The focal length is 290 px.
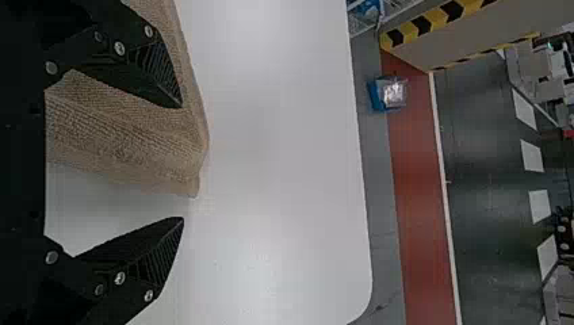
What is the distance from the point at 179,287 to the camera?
8.56 inches

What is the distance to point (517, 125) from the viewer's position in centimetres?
510.0

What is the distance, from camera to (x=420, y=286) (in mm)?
2069

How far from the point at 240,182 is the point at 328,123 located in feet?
0.476

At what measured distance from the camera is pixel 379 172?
191.2cm

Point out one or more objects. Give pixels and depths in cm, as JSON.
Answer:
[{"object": "towel", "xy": [136, 127], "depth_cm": 19.6}]

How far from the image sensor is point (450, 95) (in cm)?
302.3

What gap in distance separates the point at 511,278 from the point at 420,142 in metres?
2.577

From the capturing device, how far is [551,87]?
20.444 ft

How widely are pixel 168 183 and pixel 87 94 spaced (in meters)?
0.076

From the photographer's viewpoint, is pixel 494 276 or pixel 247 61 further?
pixel 494 276

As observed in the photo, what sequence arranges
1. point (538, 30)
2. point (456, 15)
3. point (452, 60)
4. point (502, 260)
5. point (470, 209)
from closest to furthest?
point (456, 15) < point (538, 30) < point (452, 60) < point (470, 209) < point (502, 260)

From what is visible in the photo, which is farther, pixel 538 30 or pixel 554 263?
pixel 554 263

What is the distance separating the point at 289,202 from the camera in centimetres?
30.0

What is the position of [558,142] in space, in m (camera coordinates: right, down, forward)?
(7.532, -0.520, 8.221)

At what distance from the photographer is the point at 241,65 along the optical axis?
11.13 inches

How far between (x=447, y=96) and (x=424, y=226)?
4.898ft

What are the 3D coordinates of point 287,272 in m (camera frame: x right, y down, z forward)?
(-0.004, 0.109, 0.287)
